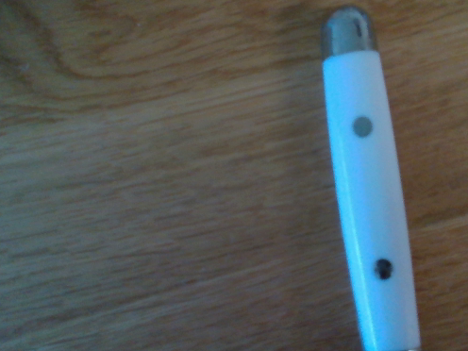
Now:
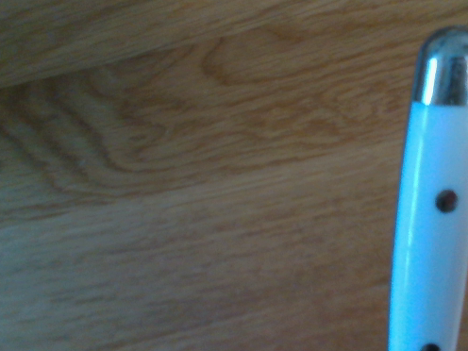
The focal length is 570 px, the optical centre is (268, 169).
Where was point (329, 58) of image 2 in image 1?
out of view
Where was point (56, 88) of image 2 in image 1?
out of view
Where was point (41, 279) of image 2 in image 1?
out of view
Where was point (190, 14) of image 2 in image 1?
out of view
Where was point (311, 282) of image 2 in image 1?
[333, 223]
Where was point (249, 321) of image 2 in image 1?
[247, 277]
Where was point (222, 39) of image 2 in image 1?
out of view
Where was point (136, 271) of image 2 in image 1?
[94, 211]
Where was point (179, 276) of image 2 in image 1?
[152, 218]
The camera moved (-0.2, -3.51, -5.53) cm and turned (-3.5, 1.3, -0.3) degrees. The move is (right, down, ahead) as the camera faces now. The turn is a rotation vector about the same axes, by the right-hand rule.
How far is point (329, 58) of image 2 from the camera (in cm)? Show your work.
In image 1: out of view, so can't triangulate
Depth ≈ 20.9 cm
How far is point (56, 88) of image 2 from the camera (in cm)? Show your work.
In image 1: out of view, so can't triangulate
Depth ≈ 21.3 cm
